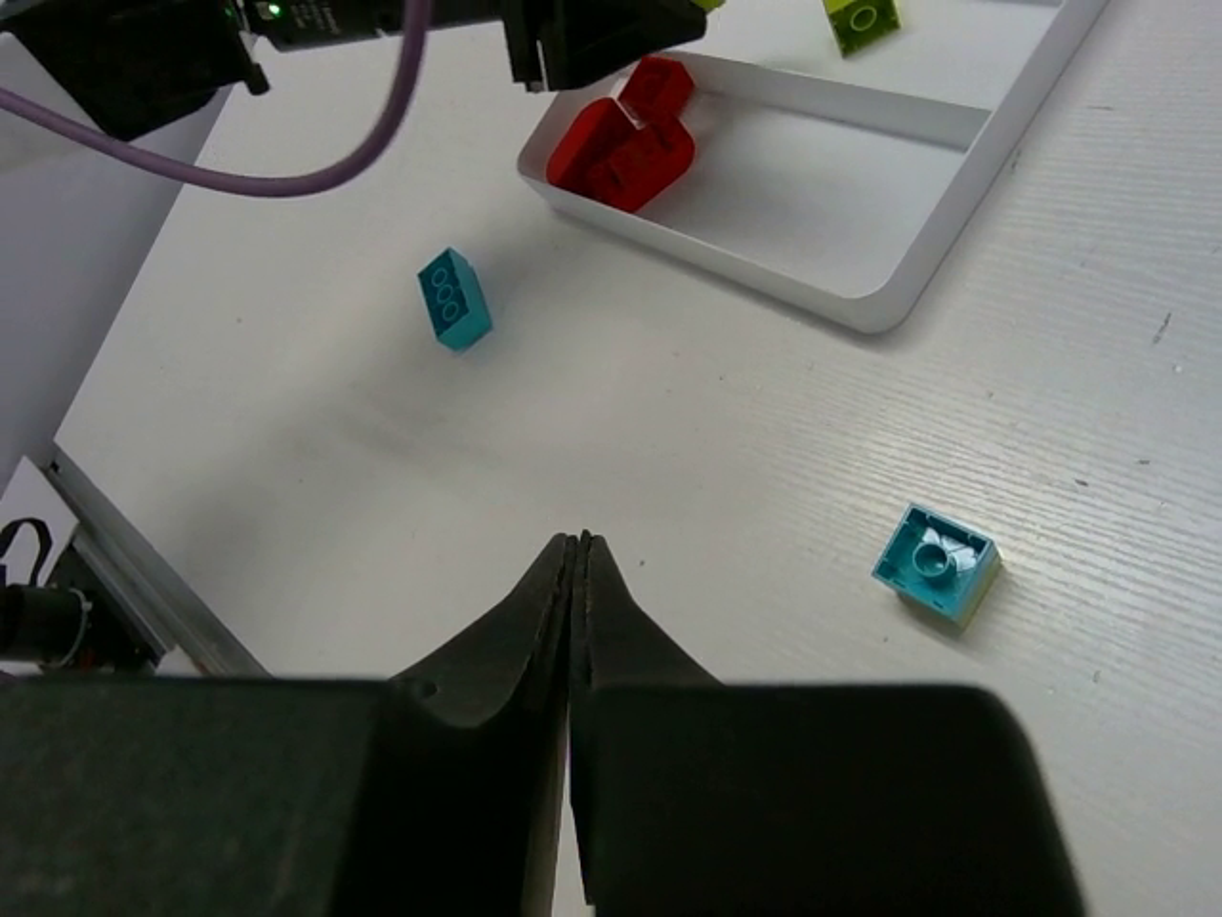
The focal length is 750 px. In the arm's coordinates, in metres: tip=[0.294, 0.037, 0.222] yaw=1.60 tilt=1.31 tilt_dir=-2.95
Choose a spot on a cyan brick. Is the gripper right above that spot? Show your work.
Cyan brick: pixel (455, 302)
Where the gripper would land: (845, 666)
Offset right in the image ~ -0.221 m
Offset up in the image ~ 0.240 m
Image right, in the arm's axes = (cos(yaw), sin(yaw)) = (cos(1.60), sin(1.60)) = (-0.029, 1.000)
Image up, in the arm's axes = (-sin(yaw), cos(yaw)) = (-1.000, -0.029)
Move = offset right * image right + offset up * image up = -0.221 * (-0.029, 1.000) + 0.240 * (-1.000, -0.029) = (-0.234, -0.228) m
Target = tip + move = (0.294, 0.037) + (-0.234, -0.228) = (0.060, -0.191) m
Distance to move = sqrt((-0.234)**2 + (-0.228)**2) = 0.327 m
Lined up (within 0.02 m)? 0.327 >= 0.02, so no
